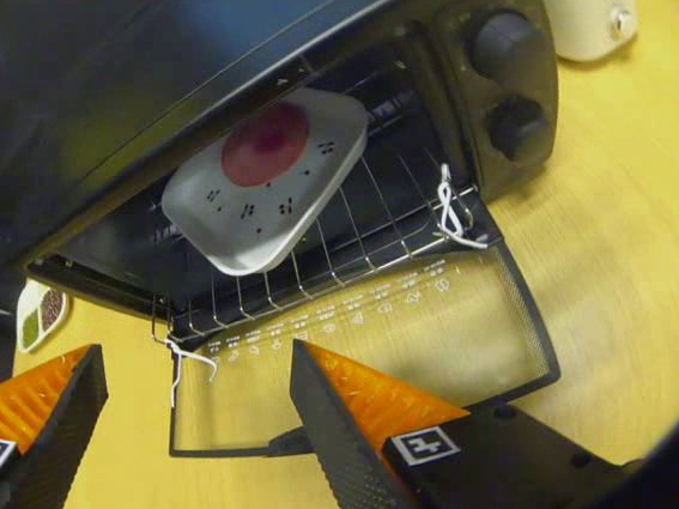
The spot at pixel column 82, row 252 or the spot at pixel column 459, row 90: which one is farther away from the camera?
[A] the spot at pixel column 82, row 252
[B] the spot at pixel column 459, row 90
[A] the spot at pixel column 82, row 252
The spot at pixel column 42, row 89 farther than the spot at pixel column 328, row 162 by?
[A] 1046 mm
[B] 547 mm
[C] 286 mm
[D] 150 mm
[D] 150 mm
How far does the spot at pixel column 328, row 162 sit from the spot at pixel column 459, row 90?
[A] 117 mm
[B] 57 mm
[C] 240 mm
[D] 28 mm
[A] 117 mm
